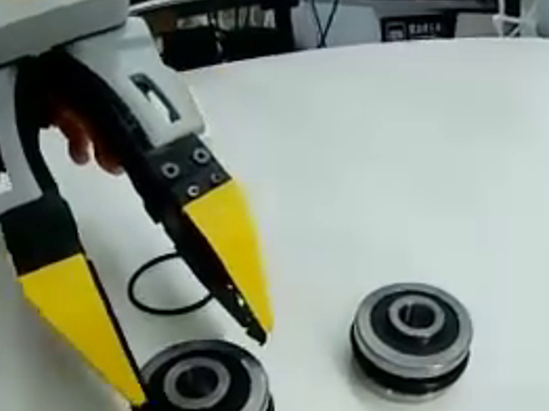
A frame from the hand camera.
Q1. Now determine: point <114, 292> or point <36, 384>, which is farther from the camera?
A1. point <114, 292>

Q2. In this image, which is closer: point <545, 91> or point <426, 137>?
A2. point <426, 137>

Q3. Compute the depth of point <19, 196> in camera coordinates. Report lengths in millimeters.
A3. 117

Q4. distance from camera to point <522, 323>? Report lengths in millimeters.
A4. 155

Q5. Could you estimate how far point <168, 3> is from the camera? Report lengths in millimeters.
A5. 635

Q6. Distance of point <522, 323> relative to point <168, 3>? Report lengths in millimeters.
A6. 656

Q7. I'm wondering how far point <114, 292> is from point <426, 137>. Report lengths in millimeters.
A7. 253

